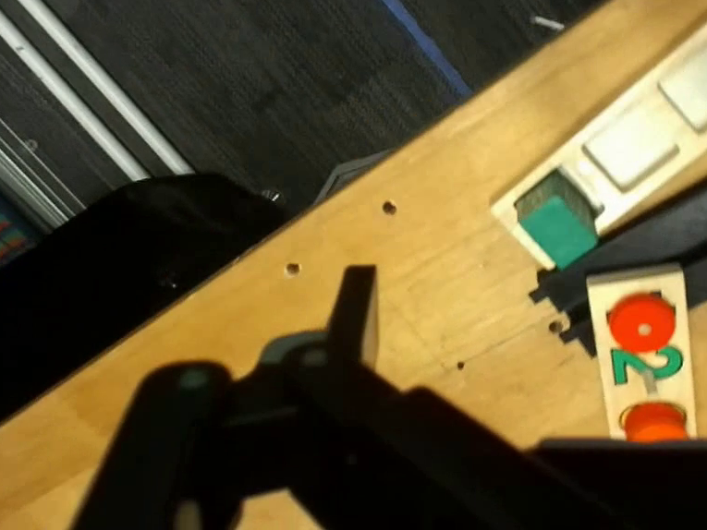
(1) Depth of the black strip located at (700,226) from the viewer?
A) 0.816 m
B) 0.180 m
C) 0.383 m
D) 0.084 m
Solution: C)
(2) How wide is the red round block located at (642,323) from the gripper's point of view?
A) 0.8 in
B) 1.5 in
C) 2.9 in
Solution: B)
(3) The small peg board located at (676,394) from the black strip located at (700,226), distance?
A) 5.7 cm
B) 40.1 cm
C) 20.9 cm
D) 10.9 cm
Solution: D)
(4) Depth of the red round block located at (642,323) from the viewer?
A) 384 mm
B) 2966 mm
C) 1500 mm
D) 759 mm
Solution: A)
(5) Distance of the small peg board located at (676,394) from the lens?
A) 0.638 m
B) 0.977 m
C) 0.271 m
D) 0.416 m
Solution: D)
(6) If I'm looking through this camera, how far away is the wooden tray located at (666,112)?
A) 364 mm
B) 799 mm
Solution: A)
